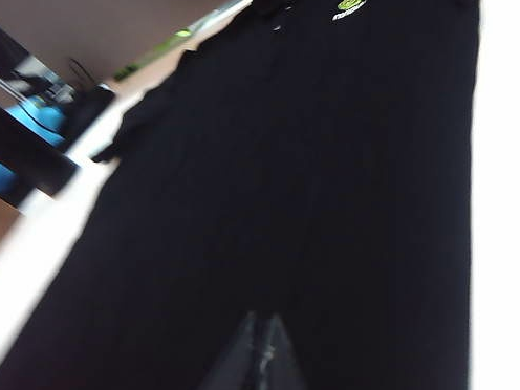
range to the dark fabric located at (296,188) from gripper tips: 25 cm.
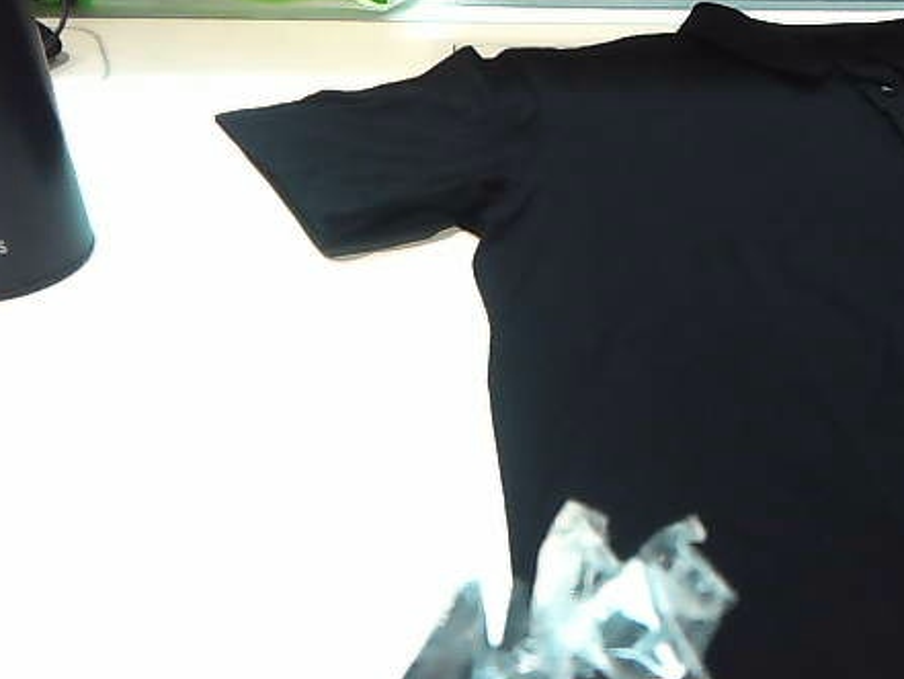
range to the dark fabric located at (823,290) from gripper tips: 31 cm.
